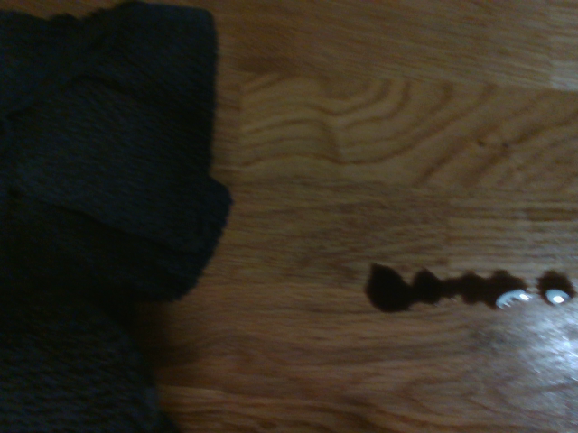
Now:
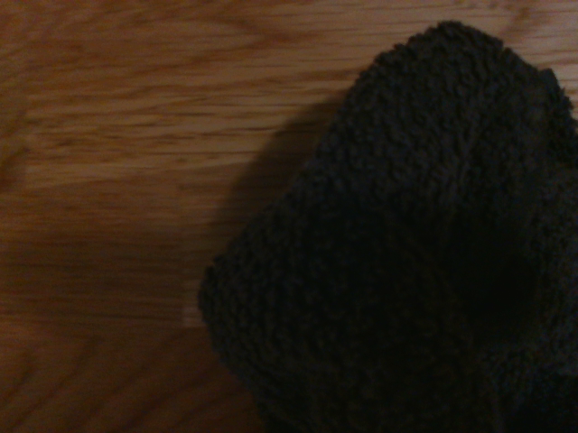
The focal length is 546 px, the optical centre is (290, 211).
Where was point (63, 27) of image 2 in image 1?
out of view
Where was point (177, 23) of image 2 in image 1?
out of view
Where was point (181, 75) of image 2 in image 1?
out of view
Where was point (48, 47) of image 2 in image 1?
out of view
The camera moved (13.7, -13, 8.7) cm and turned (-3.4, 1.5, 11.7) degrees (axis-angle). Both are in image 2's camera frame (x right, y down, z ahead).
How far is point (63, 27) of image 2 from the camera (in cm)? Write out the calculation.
In image 1: out of view, so can't triangulate
Depth by eye ≈ 17.4 cm
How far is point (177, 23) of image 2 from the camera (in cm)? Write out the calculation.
In image 1: out of view, so can't triangulate
Depth by eye ≈ 17.1 cm
